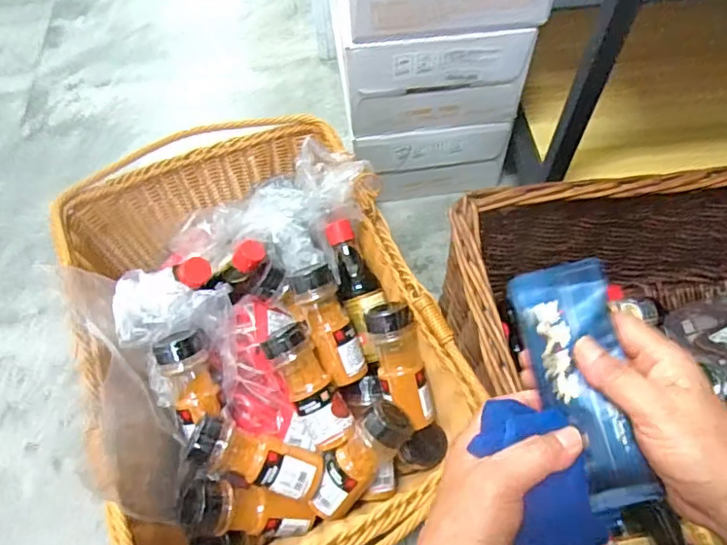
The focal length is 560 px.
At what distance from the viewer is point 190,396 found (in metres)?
0.563

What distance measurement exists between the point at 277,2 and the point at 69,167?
54.0cm

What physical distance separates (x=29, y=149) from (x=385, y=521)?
0.930 metres

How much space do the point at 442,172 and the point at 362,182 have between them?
300mm

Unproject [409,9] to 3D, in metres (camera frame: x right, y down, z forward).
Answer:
(0.052, -0.296, 0.632)

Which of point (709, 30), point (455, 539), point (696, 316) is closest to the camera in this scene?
point (455, 539)

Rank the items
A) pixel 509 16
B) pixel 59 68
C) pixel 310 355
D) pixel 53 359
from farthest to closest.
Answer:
pixel 59 68 → pixel 53 359 → pixel 509 16 → pixel 310 355

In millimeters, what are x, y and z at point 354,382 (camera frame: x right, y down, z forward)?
(-9, 116, 592)

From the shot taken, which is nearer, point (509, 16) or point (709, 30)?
point (509, 16)

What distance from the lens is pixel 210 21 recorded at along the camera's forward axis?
45.84 inches

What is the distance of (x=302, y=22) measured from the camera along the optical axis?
117.7 centimetres

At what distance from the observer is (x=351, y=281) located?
609 mm

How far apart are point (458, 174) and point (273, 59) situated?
0.523 metres

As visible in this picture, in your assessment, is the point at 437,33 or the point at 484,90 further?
the point at 484,90

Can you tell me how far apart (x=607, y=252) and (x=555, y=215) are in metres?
0.112

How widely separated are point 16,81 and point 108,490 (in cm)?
94.8

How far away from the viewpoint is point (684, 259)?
77.5 centimetres

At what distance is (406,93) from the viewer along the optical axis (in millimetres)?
749

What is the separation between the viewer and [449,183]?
899 millimetres

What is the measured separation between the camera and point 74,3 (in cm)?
120.2

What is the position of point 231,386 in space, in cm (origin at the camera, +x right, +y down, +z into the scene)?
(-13.6, 11.7, 57.9)

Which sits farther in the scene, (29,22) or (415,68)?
(29,22)

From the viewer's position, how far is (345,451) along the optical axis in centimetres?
54.8
